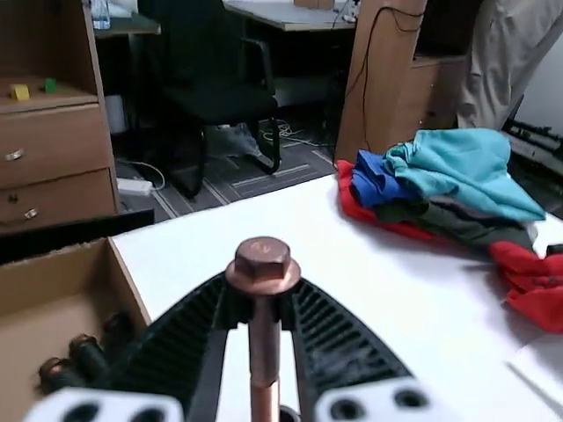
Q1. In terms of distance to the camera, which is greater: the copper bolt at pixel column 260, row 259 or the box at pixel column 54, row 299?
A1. box

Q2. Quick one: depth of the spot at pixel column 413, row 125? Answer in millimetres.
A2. 2351

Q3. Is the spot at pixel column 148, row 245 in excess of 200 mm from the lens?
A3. yes

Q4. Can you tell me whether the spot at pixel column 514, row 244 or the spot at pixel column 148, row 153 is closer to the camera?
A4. spot at pixel column 514, row 244

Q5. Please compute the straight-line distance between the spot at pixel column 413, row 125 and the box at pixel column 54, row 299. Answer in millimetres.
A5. 2299

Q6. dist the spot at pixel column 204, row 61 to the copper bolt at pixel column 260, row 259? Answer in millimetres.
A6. 2148

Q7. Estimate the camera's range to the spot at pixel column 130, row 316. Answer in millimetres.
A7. 326

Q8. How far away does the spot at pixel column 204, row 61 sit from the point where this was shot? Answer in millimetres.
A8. 2074

